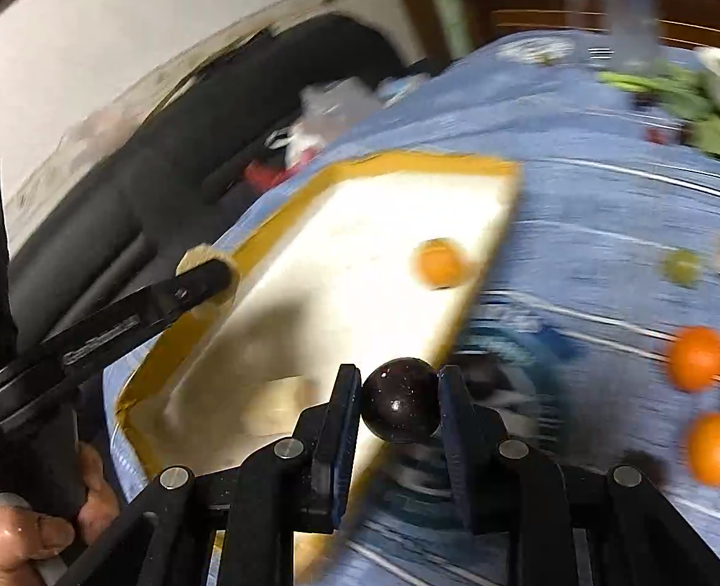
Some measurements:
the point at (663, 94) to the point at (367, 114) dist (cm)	59.3
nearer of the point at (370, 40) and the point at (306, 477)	point at (306, 477)
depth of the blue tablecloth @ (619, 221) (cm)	22.1
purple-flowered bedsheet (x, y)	Purple-flowered bedsheet not visible.
